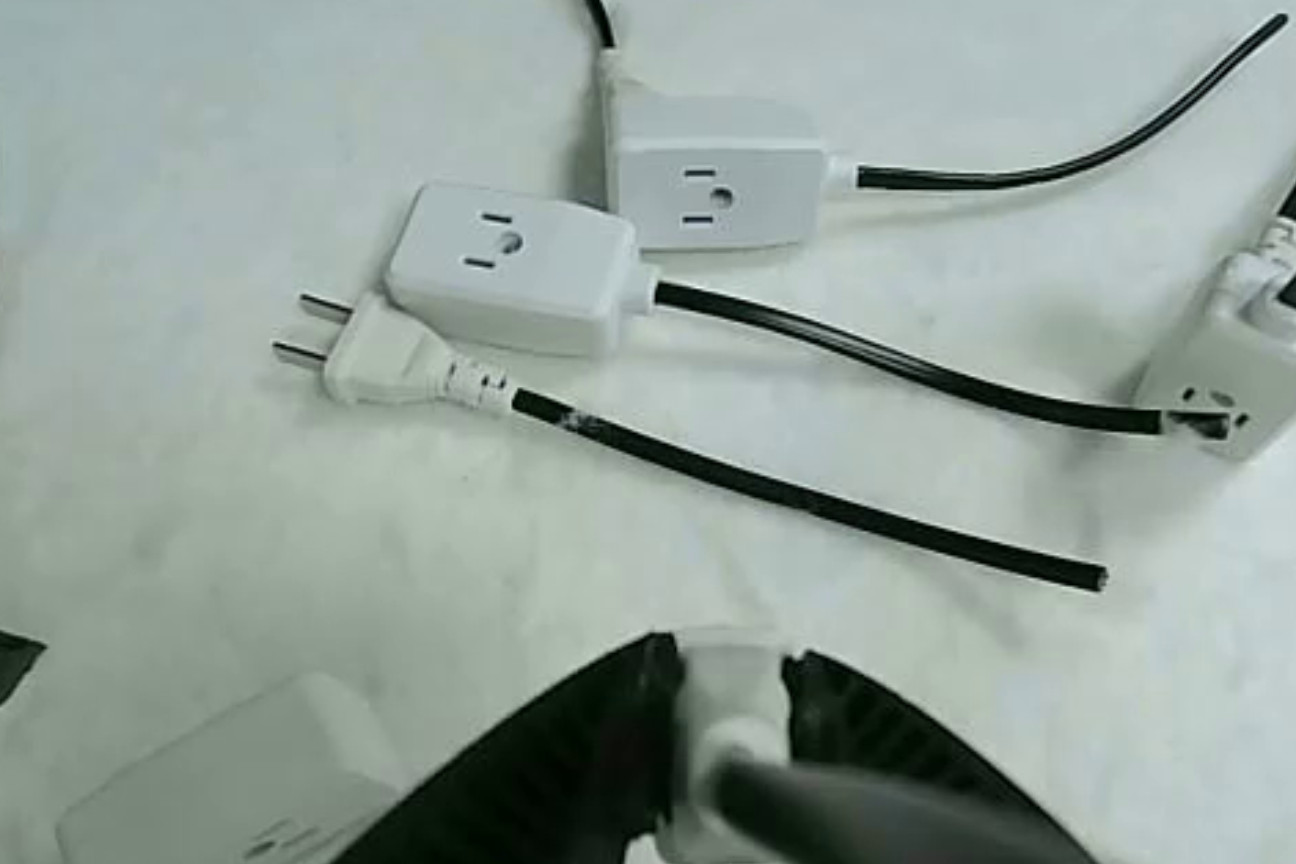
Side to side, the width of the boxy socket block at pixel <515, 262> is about 3.3 centimetres.
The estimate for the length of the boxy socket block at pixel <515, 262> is 5.5 centimetres.
